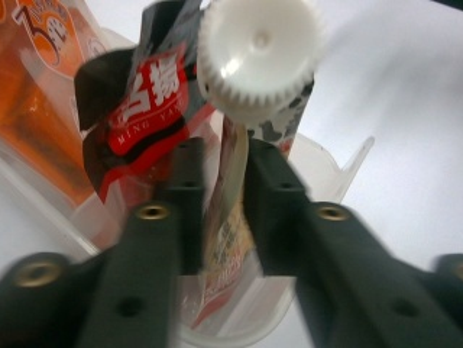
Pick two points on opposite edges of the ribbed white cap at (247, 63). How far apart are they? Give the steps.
Physical size ≈ 2.9 cm
Edge pixels: (197, 63), (316, 63)
Size in the image = 316 − 197 = 119 px
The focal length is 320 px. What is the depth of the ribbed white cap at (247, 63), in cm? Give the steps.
Distance = focal length × physical size ÷ size in the image = 320 × 2.9 ÷ 119 = 7.8 cm
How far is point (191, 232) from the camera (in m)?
0.082
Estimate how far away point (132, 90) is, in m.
0.105
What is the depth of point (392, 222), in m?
0.229
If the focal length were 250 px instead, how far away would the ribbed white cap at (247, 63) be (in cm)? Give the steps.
Distance = focal length × physical size ÷ size in the image = 250 × 2.9 ÷ 119 = 6.1 cm
